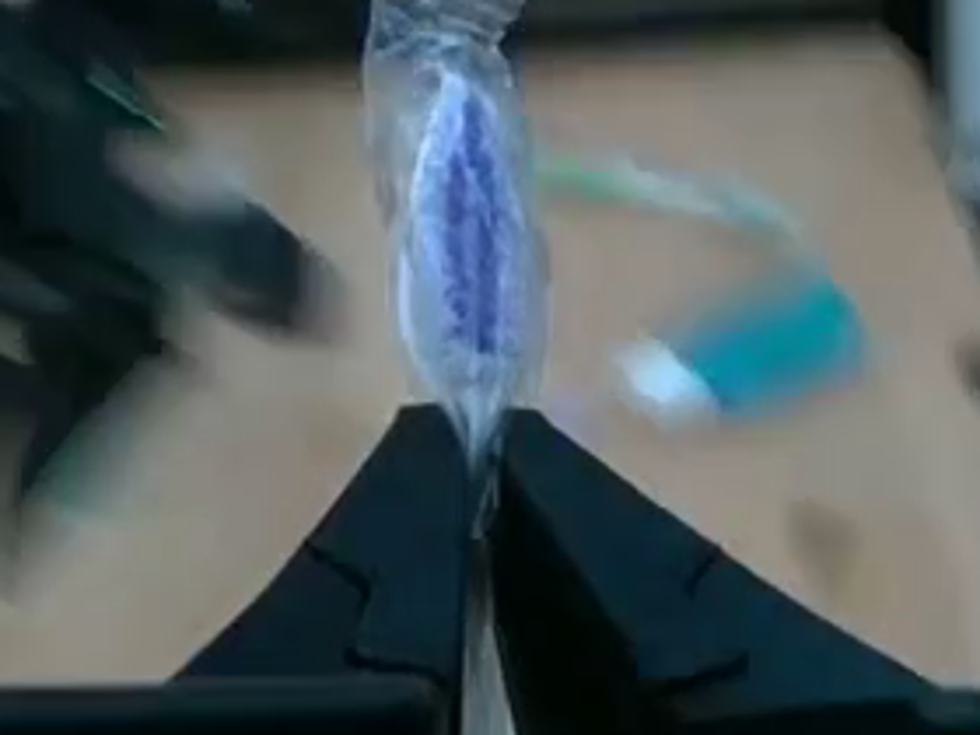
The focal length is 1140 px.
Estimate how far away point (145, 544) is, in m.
0.421
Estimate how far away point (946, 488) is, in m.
0.389
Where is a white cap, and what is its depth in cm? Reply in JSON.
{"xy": [663, 386], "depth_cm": 42.4}
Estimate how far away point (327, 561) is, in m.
0.074
